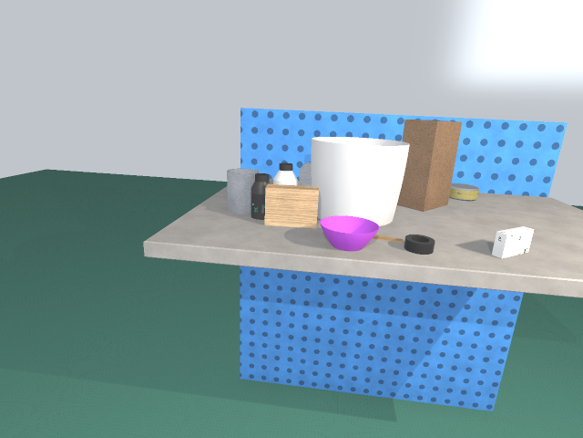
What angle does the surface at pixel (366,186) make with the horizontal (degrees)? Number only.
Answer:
85
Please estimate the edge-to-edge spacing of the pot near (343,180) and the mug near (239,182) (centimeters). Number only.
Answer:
10.2
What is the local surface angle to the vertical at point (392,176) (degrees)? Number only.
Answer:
4
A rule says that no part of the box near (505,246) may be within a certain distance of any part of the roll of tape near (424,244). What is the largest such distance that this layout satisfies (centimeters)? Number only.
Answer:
9.8
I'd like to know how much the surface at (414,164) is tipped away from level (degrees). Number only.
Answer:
90
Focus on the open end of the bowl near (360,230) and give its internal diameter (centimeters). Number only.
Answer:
10.0
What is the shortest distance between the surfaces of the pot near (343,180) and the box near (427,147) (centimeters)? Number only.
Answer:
6.9
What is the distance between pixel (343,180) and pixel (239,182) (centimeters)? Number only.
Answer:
22.4
